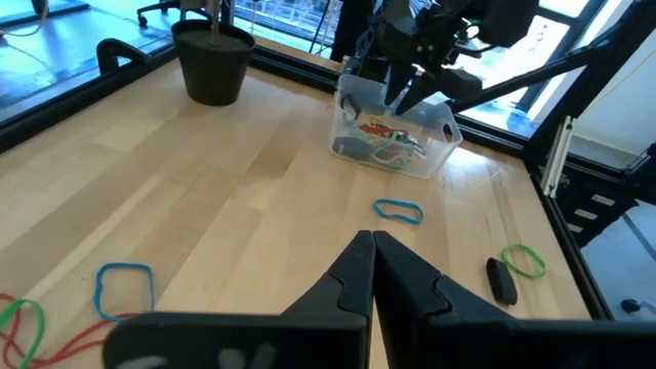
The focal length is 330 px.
the pot aperture needed = 10cm
camera depth of the pot = 48cm
